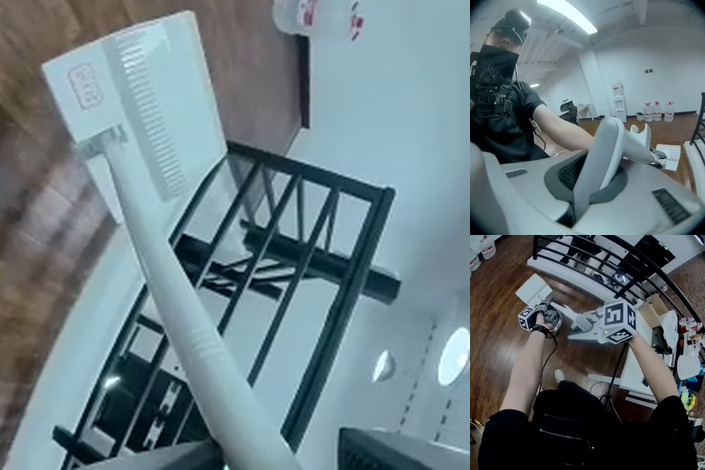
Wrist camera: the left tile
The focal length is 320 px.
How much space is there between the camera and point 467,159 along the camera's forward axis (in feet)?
7.06

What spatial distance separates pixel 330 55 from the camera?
2.11m

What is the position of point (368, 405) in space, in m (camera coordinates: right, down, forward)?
(1.730, 2.273, 3.609)

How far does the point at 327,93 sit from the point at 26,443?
9.525ft

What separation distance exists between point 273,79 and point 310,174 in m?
1.09

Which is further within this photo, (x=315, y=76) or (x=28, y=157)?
(x=315, y=76)

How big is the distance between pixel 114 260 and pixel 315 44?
1.97 m

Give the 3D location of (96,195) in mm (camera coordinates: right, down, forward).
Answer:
(-510, -151, 1152)

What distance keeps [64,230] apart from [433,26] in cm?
219.1

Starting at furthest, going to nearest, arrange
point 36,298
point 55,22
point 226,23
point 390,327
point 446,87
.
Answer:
point 390,327 > point 446,87 > point 226,23 > point 36,298 > point 55,22

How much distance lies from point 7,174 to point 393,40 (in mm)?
2171

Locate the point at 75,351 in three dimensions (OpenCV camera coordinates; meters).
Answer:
(-0.688, 0.471, 1.245)

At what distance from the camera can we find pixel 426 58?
5.651ft

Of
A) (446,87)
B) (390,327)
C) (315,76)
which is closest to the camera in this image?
(446,87)

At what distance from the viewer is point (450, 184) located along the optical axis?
2460 millimetres

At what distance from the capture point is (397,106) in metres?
2.16

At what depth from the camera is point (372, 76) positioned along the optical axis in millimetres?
2076

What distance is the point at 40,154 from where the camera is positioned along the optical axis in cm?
90.2

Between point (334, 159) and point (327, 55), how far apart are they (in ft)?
3.67

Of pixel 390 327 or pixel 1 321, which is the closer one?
pixel 1 321

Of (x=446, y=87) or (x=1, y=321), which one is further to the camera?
(x=446, y=87)

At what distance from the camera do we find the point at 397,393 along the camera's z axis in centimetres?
362.7

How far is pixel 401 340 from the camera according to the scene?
3919 mm
